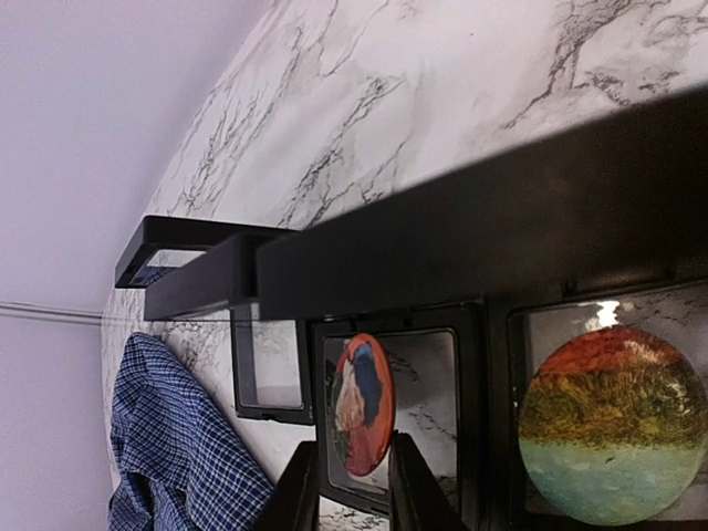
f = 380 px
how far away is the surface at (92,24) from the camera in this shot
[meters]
0.246
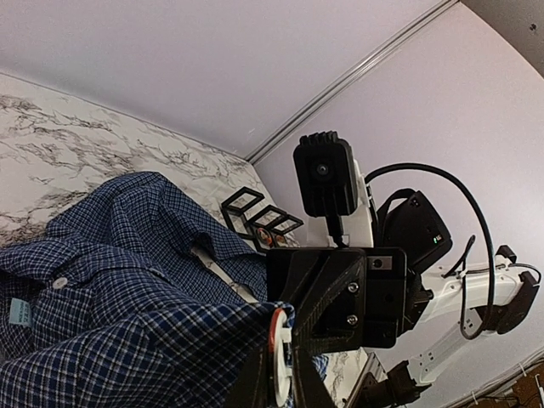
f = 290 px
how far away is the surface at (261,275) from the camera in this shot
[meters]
0.534
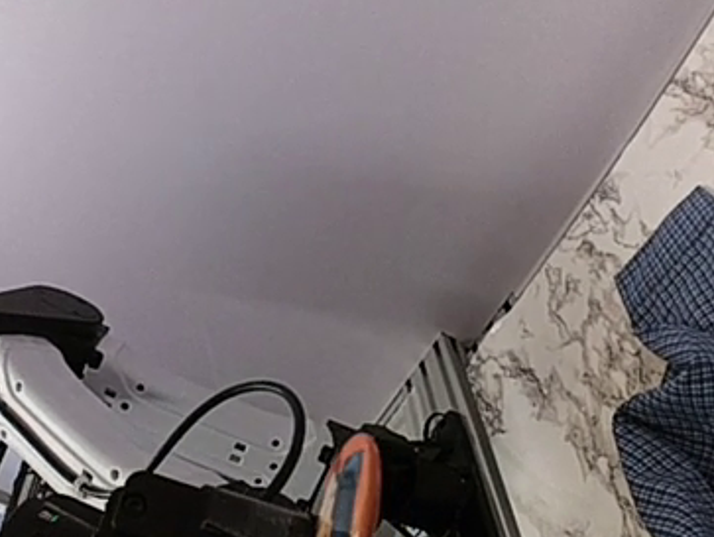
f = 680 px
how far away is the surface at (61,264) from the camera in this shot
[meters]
0.671
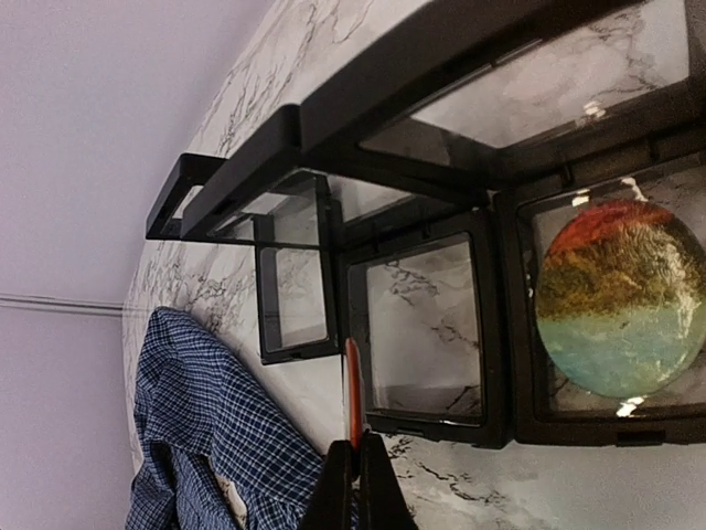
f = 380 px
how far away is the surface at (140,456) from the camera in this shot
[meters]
0.622
